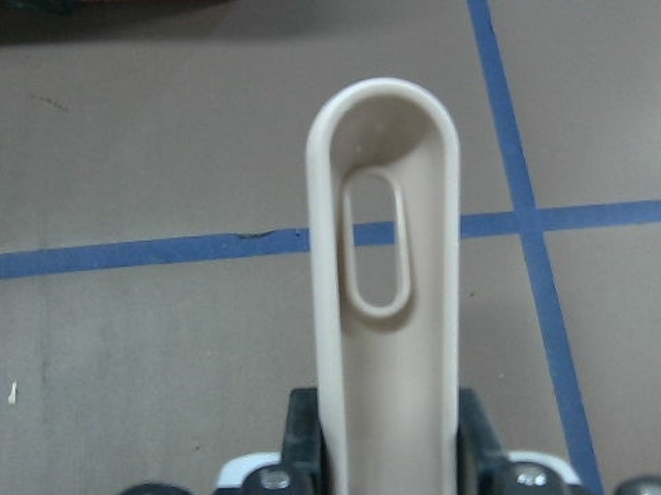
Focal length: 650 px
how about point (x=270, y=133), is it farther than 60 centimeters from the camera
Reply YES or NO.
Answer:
NO
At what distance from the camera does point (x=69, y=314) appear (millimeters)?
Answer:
Approximately 238 millimeters
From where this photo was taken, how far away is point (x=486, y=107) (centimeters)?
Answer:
Approximately 28.0 centimeters
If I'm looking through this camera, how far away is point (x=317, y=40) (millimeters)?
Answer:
Approximately 286 millimeters
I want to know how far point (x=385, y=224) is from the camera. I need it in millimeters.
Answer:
Approximately 257 millimeters
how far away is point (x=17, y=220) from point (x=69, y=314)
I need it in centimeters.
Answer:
Approximately 4.4 centimeters
